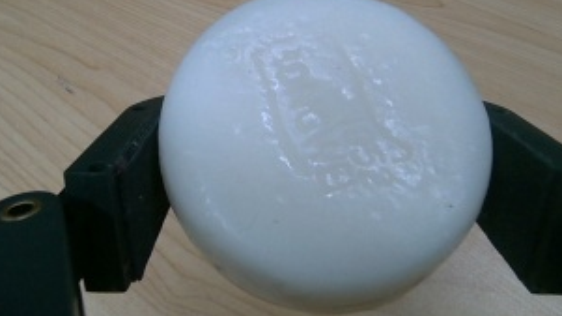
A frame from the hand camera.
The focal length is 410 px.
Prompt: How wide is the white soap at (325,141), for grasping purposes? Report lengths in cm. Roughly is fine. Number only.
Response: 6

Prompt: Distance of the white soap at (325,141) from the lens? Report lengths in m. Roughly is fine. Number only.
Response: 0.07

